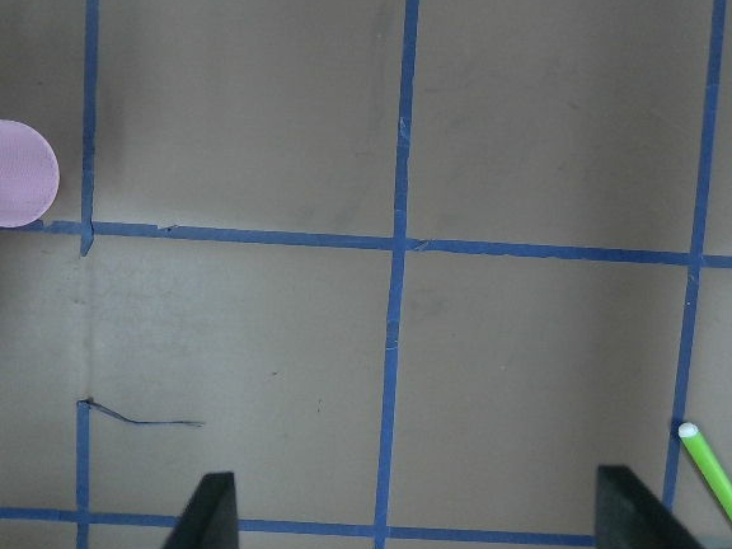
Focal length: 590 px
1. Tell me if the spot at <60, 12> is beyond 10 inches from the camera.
yes
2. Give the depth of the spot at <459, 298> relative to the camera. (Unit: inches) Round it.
It's roughly 19 inches from the lens.
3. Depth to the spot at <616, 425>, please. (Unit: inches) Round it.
The spot at <616, 425> sits about 19 inches away.
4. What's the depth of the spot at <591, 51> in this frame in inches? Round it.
It's roughly 18 inches from the lens.
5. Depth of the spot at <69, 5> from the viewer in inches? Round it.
About 18 inches.
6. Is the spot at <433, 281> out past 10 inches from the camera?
yes
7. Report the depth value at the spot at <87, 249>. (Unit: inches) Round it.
Approximately 18 inches.
